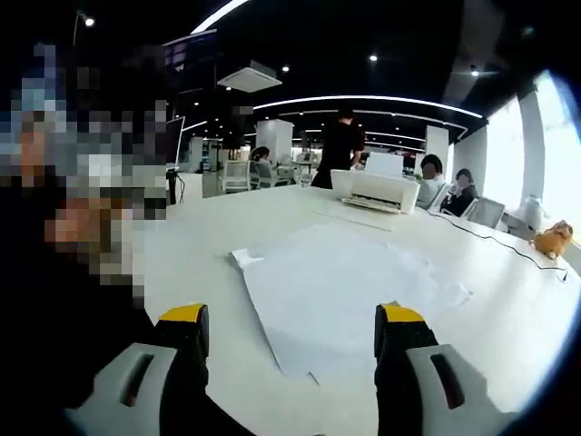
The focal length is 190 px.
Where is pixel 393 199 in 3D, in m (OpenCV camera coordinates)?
(0.461, -0.097, 0.772)

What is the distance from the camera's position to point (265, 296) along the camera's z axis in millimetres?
232

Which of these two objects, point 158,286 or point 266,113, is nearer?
point 158,286

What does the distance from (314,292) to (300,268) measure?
65 millimetres

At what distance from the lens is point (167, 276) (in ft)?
0.820

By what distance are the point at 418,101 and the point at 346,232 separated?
13.689ft

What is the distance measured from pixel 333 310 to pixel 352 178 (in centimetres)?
72.4

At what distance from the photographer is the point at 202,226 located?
469 millimetres

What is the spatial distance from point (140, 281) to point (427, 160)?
219.6 centimetres

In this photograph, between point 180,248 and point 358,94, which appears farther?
point 358,94

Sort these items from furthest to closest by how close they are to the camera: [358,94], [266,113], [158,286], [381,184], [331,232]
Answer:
[266,113] > [358,94] > [381,184] > [331,232] > [158,286]

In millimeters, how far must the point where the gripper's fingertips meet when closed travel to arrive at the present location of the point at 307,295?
120

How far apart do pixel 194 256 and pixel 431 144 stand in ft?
19.212

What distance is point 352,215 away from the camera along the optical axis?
64.7 cm

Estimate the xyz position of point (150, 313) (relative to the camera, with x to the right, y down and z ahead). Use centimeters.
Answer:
(-17.6, 11.6, 16.9)

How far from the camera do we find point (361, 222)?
0.583 meters

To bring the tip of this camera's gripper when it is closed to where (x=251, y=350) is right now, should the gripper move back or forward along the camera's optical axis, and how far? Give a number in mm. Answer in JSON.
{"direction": "forward", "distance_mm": 27}

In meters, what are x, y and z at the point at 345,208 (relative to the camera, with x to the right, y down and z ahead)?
(0.216, -0.050, 0.742)

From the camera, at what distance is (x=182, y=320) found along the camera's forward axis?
0.076 m

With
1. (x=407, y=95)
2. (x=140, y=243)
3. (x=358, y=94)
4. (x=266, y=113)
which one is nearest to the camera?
(x=140, y=243)

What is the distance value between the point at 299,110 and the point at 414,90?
3383 millimetres

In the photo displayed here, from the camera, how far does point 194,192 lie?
78.10 inches

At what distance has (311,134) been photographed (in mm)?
5465

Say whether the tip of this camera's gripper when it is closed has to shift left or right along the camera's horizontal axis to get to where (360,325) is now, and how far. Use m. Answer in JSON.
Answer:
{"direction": "right", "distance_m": 0.069}

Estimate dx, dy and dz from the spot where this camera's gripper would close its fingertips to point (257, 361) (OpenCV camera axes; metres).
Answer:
(-0.043, 0.078, 0.015)

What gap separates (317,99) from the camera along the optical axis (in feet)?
12.557

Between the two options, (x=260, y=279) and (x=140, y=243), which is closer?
(x=260, y=279)
